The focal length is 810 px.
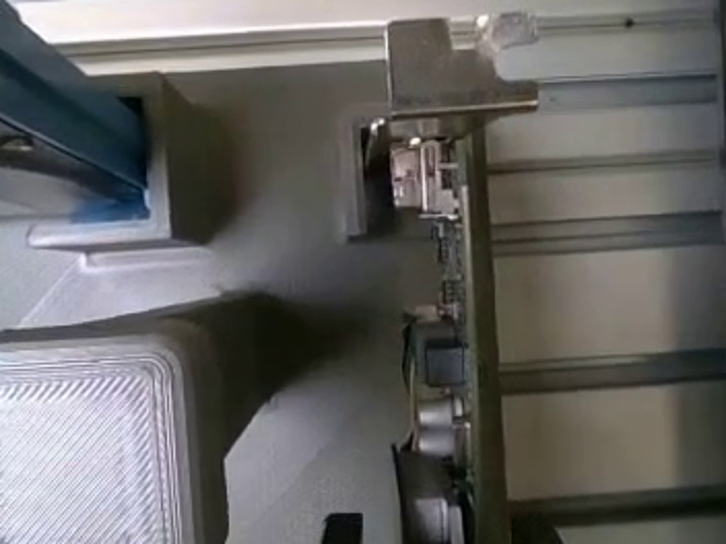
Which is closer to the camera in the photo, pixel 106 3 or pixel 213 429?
pixel 213 429

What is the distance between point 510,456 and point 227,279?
94mm

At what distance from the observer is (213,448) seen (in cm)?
9.2

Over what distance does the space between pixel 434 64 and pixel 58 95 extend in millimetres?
67

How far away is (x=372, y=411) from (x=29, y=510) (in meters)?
0.145

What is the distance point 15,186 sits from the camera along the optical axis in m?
0.162

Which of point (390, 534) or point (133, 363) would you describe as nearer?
point (133, 363)

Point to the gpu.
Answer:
(452,303)

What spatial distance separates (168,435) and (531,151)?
16.9 cm

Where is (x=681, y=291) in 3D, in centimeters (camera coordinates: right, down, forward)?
(9.1, 0.6, 22.9)

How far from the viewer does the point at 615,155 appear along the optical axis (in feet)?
0.752

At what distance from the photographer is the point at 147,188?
185mm

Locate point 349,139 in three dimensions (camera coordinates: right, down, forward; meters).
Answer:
(-0.003, -0.030, 0.183)

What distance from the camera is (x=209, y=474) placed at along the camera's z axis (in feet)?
0.293

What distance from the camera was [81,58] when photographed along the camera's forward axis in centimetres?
23.1

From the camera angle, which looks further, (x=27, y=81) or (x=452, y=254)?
(x=452, y=254)

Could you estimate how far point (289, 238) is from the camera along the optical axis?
0.729 feet

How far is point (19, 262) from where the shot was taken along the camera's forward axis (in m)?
0.222
